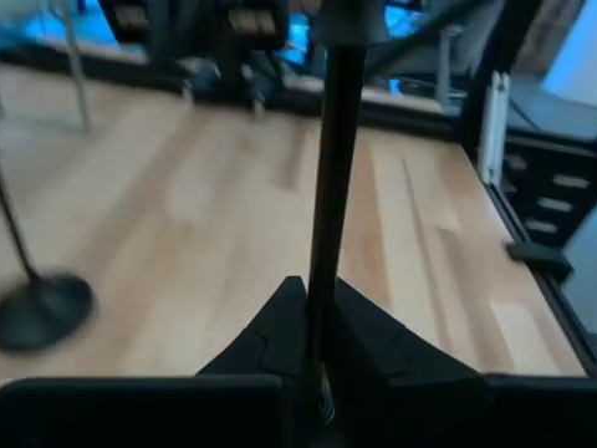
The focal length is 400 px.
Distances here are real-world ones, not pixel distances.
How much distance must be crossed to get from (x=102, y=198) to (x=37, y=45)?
445mm

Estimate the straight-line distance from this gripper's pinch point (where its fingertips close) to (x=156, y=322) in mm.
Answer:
205

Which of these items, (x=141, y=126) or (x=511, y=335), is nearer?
(x=511, y=335)

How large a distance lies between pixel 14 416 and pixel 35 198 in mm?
402

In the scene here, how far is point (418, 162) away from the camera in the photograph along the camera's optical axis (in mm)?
555

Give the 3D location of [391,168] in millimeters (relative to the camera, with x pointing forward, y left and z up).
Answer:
(529, -119, 71)

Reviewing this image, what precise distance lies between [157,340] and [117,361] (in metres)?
0.028

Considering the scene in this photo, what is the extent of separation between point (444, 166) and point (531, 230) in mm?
242

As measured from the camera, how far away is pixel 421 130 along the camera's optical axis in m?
0.624

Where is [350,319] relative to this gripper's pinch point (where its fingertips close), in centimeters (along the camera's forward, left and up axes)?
(-3.0, -0.6, 0.2)

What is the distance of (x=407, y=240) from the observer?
15.99 inches

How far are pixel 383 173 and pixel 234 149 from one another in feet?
0.623

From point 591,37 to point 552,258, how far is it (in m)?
4.294

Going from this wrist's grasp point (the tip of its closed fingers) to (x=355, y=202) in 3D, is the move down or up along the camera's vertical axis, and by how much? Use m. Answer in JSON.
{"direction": "up", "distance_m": 0.044}

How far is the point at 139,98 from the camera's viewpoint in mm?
586

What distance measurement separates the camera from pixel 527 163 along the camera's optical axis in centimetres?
62.5

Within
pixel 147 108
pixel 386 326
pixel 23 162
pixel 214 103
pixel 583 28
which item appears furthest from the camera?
pixel 583 28

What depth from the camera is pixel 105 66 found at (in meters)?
0.628

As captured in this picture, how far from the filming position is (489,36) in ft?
1.787

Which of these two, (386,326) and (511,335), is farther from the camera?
(511,335)

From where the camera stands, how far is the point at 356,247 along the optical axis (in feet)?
1.266

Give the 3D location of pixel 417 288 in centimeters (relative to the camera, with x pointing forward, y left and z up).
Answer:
(35.2, -10.2, -5.5)

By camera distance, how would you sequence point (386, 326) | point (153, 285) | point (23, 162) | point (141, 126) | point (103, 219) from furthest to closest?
point (141, 126)
point (23, 162)
point (103, 219)
point (153, 285)
point (386, 326)

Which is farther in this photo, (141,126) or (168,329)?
(141,126)

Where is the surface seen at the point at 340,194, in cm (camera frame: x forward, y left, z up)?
(7.9, -0.8, 0.6)

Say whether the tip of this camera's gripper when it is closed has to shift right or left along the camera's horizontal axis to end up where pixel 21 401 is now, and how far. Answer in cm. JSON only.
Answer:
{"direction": "left", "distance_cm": 2.8}

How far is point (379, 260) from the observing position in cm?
37.4
